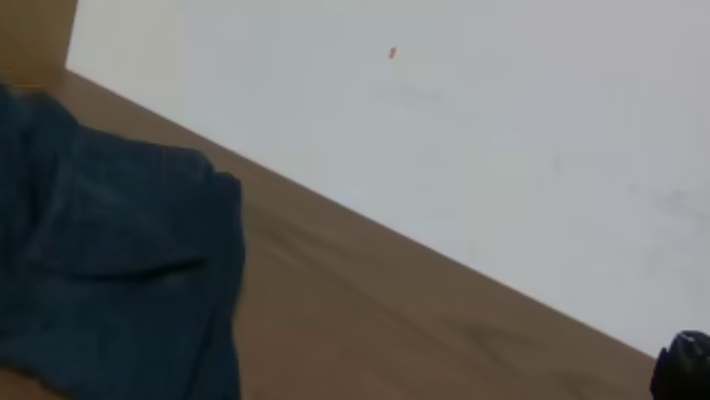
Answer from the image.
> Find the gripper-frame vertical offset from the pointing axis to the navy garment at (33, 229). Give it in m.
0.19 m down.
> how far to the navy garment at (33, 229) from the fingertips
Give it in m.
Roughly 0.42 m.
